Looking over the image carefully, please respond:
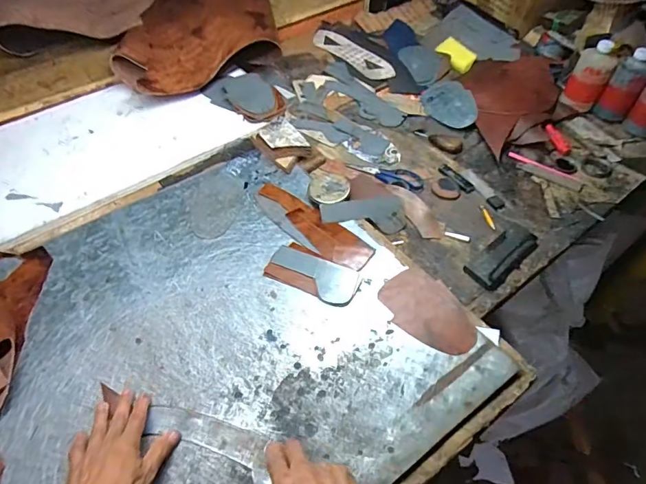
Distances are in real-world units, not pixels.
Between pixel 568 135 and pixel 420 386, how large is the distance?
0.707m

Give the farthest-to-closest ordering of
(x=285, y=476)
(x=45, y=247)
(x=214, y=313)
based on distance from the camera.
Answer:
(x=45, y=247) > (x=214, y=313) > (x=285, y=476)

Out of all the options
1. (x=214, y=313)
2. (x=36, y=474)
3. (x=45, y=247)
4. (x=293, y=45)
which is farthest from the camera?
(x=293, y=45)

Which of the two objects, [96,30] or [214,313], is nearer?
[214,313]

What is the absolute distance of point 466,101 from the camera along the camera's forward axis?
1012 millimetres

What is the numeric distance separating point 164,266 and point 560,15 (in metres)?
1.158

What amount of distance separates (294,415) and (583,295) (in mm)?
1090

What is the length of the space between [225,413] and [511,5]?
3.955ft

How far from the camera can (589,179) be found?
2.898 feet

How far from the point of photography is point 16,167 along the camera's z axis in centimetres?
83.9

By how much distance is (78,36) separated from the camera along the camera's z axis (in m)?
0.961

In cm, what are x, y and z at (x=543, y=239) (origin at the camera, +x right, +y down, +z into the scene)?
(38.6, -0.4, 75.9)

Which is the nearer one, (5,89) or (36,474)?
(36,474)

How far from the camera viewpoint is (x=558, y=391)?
133.1 cm

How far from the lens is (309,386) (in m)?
0.577

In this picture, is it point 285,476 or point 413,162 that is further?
point 413,162

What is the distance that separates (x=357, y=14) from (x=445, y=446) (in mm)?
1159

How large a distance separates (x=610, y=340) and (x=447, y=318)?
1279 millimetres

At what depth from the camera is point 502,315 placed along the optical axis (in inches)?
47.34

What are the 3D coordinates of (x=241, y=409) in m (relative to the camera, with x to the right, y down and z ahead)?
(-0.105, 0.217, 0.560)

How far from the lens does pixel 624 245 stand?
1.228 m

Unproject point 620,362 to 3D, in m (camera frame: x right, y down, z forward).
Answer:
(1.050, 0.425, 1.525)

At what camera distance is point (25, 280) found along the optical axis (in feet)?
2.260
